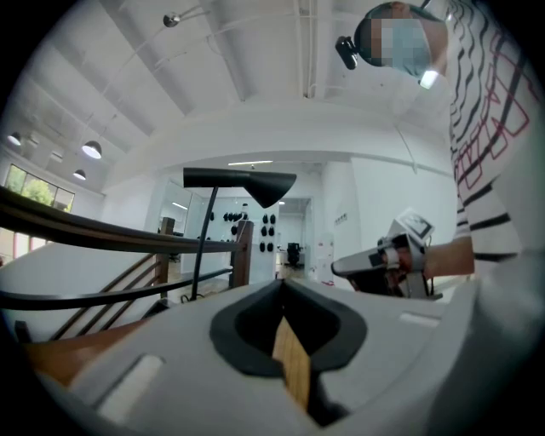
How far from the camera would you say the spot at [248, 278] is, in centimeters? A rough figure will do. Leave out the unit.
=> 142
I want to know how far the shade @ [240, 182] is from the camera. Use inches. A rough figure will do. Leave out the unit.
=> 13
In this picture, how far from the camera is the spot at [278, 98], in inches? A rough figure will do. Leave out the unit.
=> 80
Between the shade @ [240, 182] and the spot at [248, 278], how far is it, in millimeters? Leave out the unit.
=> 1407
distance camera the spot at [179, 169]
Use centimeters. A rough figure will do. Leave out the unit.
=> 206
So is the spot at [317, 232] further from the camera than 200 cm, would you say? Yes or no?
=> Yes
